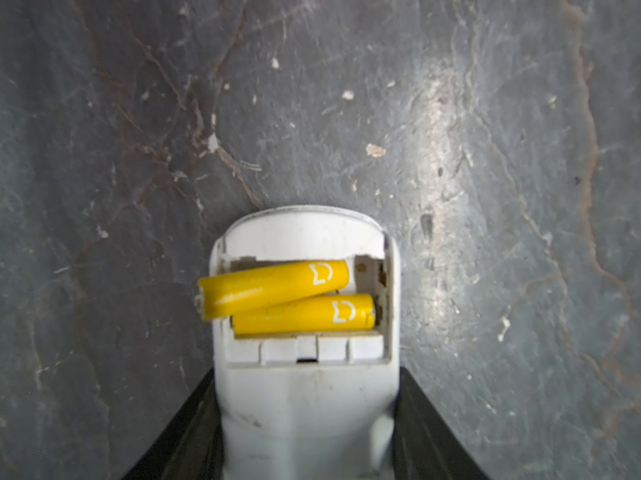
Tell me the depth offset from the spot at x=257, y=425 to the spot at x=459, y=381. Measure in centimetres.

The difference in camera distance, the spot at x=459, y=381 minus the spot at x=257, y=425, is 2.4 cm.

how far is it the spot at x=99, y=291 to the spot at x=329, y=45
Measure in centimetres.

The real-world distance between the spot at x=99, y=291 and the spot at x=329, y=45 is approximately 11.1 cm.

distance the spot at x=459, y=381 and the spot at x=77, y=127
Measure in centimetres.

The distance separating the spot at x=459, y=381 and the spot at x=77, y=127 is roughly 15.7 cm.

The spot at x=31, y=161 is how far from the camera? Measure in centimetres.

In this image, the depth of the spot at x=31, y=161 is roughly 8.5 cm.

